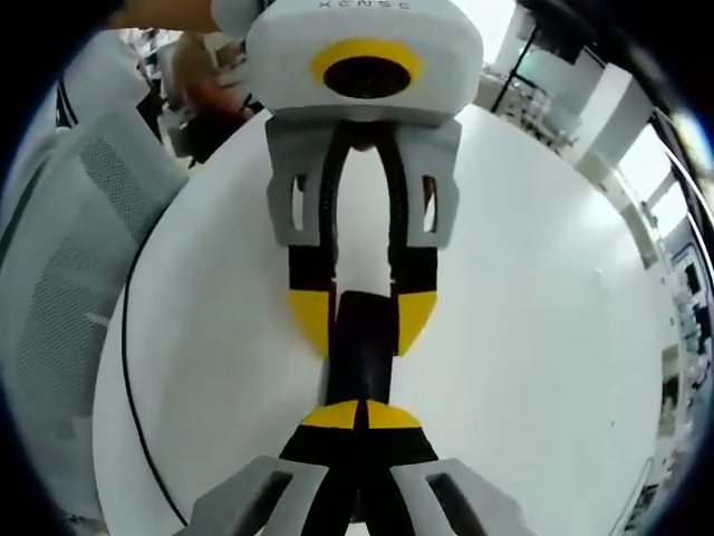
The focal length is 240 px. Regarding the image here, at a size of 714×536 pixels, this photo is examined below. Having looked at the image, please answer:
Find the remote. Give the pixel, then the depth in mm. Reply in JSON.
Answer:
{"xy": [363, 352], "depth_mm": 134}

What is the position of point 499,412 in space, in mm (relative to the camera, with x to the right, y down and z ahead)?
(112, 101, 143)

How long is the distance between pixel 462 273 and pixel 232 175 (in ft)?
0.809

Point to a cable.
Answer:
(126, 369)

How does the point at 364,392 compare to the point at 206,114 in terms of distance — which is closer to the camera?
the point at 364,392

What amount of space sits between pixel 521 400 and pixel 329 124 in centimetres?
23.5

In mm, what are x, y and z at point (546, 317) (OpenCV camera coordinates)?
(192, 33, 184)

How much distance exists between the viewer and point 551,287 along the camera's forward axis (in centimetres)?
20.1

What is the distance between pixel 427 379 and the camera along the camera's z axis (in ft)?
0.490

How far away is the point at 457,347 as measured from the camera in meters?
0.161

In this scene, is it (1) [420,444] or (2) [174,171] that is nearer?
(1) [420,444]

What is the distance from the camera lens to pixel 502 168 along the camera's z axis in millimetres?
284

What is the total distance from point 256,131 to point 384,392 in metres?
0.331

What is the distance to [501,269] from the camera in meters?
0.197

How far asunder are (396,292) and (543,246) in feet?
0.808

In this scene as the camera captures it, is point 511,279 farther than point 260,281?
Yes

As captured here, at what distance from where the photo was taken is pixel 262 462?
49 millimetres

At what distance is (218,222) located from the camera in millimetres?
178

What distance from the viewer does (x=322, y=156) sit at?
92 millimetres
